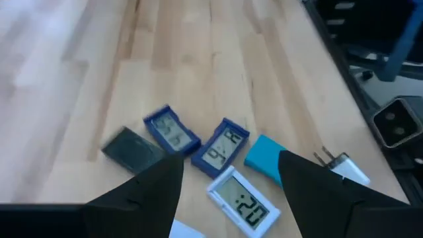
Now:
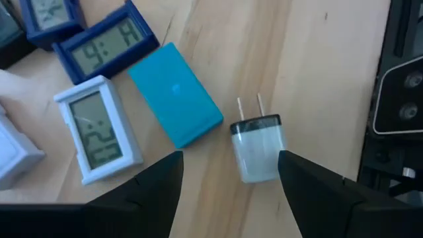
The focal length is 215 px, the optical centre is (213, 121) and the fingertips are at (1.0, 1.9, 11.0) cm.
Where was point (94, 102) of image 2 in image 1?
[231, 184]
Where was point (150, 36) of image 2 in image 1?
[247, 135]
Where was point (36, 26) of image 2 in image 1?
[172, 149]
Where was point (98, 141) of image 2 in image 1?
[247, 208]
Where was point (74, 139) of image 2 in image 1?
[233, 213]
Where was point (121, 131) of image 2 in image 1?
[260, 195]
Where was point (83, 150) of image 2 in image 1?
[242, 218]
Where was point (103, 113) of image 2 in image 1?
[241, 189]
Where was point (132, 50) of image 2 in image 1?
[238, 146]
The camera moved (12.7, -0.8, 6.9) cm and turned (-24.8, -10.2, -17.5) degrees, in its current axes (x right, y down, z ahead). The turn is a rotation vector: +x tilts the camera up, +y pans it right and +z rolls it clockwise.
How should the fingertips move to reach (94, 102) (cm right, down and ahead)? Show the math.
Same point in image 1: (231, 184)
Lens distortion: small
Without the rotation = (231, 184) rotated by (24.8, 10.2, 17.5) degrees = (264, 99)
Shift in x = 264 - 94 = 170 px
Pixels from centre = 264 - 213 = 51 px
Depth = (focal length * move right - pixels from centre * move ahead) / shift = (215 * 12.7 - 51 * 6.9) / 170 = (2730.5 - 351.9) / 170 = 2378.6 / 170 = 14.0 cm
Right of the camera = (x - centre x) * depth / focal length = (94 - 213) * 14.0 / 215 = -7.7 cm
Down from the camera = (y - centre y) * depth / focal length = (102 - 121) * 14.0 / 215 = -1.2 cm
Offset = (right, down, depth) - fingertips = (-7.7, -1.2, 14.0) - (1.0, 1.9, 11.0) = (-8.7, -3.1, 3.0) cm
Between the fingers? no
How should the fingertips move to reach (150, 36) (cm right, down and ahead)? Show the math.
Same point in image 1: (247, 135)
Lens distortion: small
Without the rotation = (247, 135) rotated by (24.8, 10.2, 17.5) degrees = (300, 55)
Shift in x = 300 - 150 = 150 px
Pixels from centre = 300 - 213 = 87 px
Depth = (focal length * move right - pixels from centre * move ahead) / shift = (215 * 12.7 - 87 * 6.9) / 150 = (2730.5 - 600.3) / 150 = 2130.2 / 150 = 14.2 cm
Right of the camera = (x - centre x) * depth / focal length = (150 - 213) * 14.2 / 215 = -4.2 cm
Down from the camera = (y - centre y) * depth / focal length = (36 - 121) * 14.2 / 215 = -5.6 cm
Offset = (right, down, depth) - fingertips = (-4.2, -5.6, 14.2) - (1.0, 1.9, 11.0) = (-5.2, -7.5, 3.2) cm
Between the fingers? no
